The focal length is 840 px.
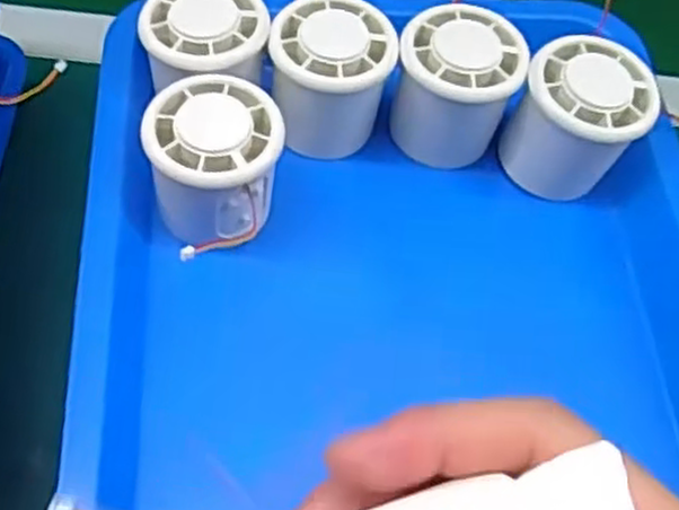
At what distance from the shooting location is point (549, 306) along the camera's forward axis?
390mm

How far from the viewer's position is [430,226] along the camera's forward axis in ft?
1.364

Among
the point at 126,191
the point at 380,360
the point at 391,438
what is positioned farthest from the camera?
the point at 380,360

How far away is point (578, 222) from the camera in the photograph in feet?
1.311

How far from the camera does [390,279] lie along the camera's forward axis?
40.8 centimetres

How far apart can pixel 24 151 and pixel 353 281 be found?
23.9cm

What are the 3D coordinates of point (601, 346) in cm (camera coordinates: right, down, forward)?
(11.4, 4.0, 37.5)

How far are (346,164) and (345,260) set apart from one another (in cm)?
4.7

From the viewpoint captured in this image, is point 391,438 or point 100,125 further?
point 100,125

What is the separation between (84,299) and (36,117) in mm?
232

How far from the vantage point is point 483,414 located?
176mm

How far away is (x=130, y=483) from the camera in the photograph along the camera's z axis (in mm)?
310

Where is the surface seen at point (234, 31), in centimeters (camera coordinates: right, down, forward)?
(-4.6, -9.8, 36.6)

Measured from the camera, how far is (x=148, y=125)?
1.108 feet

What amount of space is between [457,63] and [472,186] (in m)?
0.069

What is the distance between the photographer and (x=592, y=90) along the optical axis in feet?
1.207

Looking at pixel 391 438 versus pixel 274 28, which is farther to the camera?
pixel 274 28

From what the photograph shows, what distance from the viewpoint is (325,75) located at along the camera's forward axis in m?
0.364

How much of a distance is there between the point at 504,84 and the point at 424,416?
23.0 centimetres

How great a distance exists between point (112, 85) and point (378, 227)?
143 millimetres

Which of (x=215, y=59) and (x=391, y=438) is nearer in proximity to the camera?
(x=391, y=438)

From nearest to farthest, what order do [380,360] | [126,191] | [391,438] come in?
1. [391,438]
2. [126,191]
3. [380,360]

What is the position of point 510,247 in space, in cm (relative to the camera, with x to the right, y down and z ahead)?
(8.1, -0.4, 40.7)
